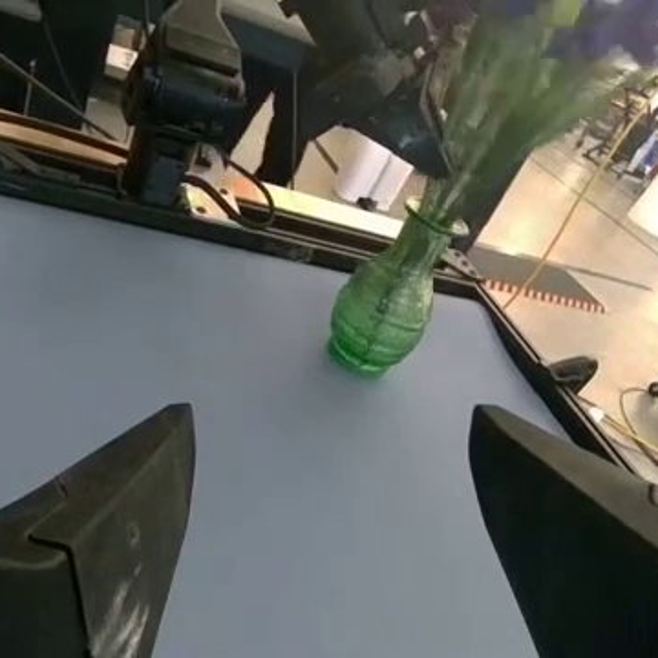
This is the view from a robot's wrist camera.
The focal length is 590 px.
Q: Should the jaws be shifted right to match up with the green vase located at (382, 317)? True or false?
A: True.
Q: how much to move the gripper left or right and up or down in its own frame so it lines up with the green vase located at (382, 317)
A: 2.5 in to the right, 3.5 in down.
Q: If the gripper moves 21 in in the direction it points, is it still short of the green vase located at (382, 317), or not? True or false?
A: False.
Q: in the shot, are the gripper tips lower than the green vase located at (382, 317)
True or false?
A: True.
